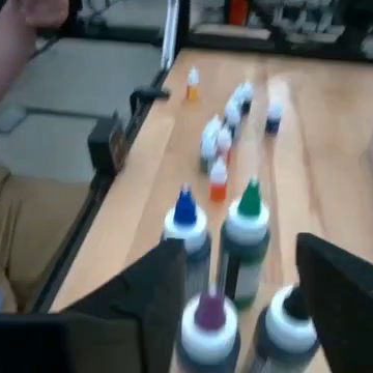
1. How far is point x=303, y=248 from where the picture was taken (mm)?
Approximately 94 mm.
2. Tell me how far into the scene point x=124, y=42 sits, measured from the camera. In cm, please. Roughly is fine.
Roughly 74 cm.
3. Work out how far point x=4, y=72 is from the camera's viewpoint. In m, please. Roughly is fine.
Close to 0.70 m.
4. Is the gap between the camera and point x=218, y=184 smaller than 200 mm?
nope
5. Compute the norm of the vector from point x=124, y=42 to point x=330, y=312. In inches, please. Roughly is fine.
About 30 in, straight-line.
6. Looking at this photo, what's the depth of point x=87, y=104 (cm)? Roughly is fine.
It's about 217 cm away.
